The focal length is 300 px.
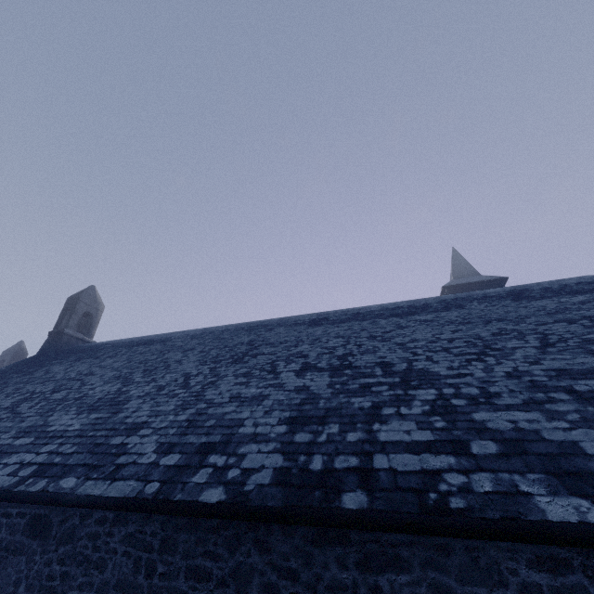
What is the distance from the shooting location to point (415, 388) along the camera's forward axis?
5.85 meters

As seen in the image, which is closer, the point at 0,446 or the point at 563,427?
the point at 563,427

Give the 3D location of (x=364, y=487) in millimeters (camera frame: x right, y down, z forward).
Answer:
(877, 2485, 3869)

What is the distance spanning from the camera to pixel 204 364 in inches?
378

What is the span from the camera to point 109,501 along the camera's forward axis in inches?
182

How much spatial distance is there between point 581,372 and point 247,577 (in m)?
6.34

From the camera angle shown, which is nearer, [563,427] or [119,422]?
[563,427]

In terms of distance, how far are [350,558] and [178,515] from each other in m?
2.42

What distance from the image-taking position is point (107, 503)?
4.64m

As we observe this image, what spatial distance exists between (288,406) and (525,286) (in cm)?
961

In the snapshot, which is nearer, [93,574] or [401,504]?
[401,504]

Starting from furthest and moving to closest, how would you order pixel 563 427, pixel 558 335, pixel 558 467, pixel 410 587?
pixel 558 335 → pixel 563 427 → pixel 558 467 → pixel 410 587

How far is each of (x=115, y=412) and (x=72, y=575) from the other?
3552 millimetres

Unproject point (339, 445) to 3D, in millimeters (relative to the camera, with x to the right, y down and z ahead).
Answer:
(672, 2356, 4727)

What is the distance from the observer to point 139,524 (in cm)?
450

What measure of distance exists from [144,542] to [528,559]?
4.88 metres

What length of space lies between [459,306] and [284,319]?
6799 millimetres

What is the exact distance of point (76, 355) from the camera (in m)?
14.5

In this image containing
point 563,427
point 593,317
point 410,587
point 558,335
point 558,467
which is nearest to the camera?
point 410,587

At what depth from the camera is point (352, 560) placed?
11.5 feet

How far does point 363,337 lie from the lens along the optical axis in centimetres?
931

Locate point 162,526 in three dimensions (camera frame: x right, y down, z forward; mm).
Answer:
(-1976, 3384, 4375)

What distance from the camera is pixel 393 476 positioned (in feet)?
13.0
